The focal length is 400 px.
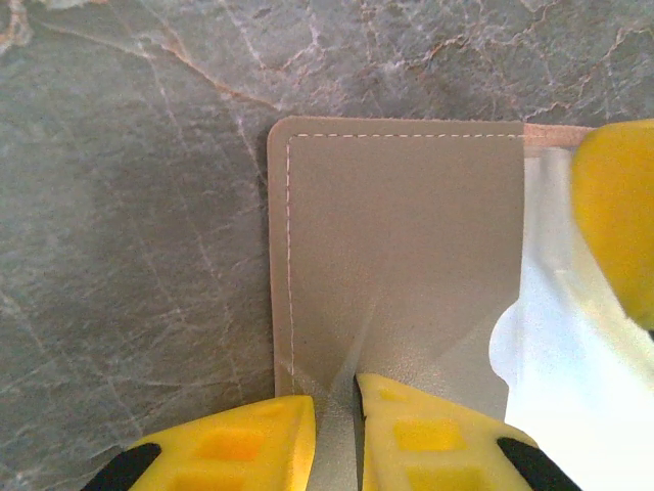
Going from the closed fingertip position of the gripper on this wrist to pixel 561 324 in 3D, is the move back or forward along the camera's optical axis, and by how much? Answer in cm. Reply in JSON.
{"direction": "forward", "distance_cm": 1.8}

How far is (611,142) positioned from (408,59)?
5.4 cm

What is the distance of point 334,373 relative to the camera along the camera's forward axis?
9.3 centimetres

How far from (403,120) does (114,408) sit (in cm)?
8.5

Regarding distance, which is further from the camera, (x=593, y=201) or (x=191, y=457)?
(x=593, y=201)

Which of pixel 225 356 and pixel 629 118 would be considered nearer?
pixel 225 356

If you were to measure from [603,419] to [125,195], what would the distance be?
14.7 centimetres

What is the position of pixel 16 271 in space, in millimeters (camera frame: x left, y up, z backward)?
(53, -4, -70)

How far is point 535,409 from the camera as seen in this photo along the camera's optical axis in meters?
0.116

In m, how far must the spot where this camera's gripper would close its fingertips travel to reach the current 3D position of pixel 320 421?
0.007

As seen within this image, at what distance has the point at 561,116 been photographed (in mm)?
105

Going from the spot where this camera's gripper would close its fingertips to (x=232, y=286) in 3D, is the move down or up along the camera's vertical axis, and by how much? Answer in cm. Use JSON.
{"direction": "up", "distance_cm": 2.6}

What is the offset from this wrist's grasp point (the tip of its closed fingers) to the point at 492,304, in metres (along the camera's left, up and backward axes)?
(-0.043, 0.020, -0.010)

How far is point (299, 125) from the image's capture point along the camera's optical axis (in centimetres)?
8.2

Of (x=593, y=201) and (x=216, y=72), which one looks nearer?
(x=216, y=72)

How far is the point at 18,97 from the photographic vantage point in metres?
0.065

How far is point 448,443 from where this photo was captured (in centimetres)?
7.1

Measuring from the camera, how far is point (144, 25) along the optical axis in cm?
6.9

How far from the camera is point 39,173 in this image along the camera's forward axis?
2.68 inches

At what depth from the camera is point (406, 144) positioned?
0.090 meters

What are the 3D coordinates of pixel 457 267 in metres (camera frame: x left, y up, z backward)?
(-0.033, -0.005, -0.098)

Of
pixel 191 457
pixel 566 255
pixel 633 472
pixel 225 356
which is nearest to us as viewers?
pixel 191 457

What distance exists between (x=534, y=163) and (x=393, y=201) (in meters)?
0.041

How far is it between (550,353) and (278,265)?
0.271ft

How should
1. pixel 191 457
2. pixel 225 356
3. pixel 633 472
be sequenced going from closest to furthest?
pixel 191 457, pixel 225 356, pixel 633 472

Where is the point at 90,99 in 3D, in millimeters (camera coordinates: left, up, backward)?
(40, 25, -69)

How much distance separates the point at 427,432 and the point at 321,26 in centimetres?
8.0
